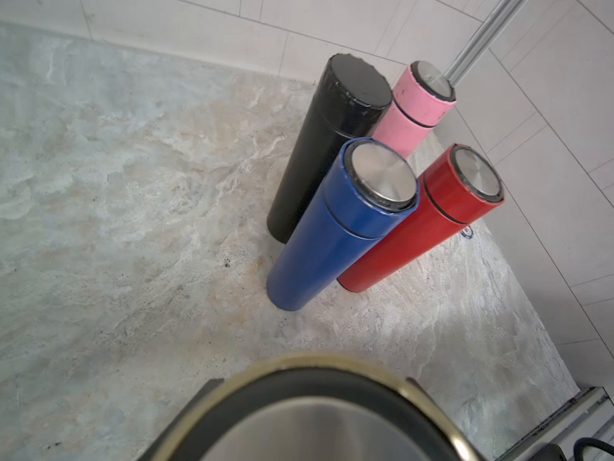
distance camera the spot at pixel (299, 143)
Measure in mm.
Approximately 264 mm.
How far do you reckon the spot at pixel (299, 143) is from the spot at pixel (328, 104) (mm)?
Looks like 58 mm.
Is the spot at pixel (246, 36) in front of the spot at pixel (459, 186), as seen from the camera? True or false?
false
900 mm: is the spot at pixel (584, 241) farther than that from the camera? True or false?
false
